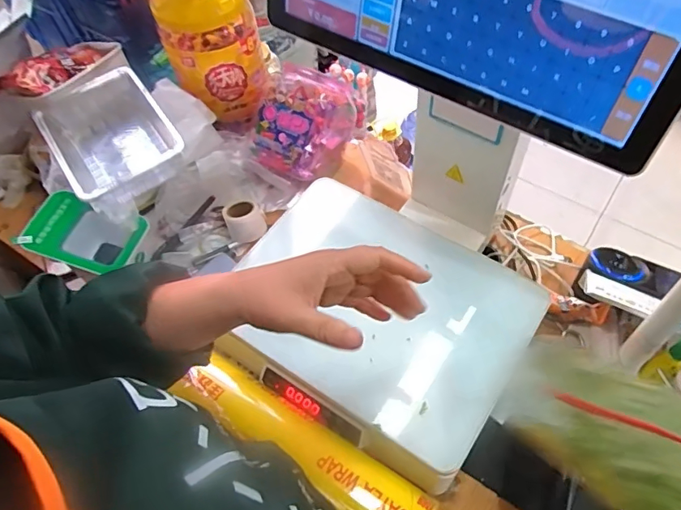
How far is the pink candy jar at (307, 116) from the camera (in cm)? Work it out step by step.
Edges: (330, 74), (284, 176)
Actual span ≈ 18.3 cm
Span in pixels = sqrt((330 - 284)^2 + (176 - 74)^2) = 112 px
Focal length ≈ 480 px
Depth = focal length * actual span / span in pixels = 480 * 18.3 / 112 = 78.4 cm
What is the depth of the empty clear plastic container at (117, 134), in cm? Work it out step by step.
Edges: (83, 84), (146, 191)
Actual span ≈ 18.6 cm
Span in pixels = sqrt((146 - 83)^2 + (191 - 84)^2) = 124 px
Depth = focal length * actual span / span in pixels = 480 * 18.6 / 124 = 72.0 cm
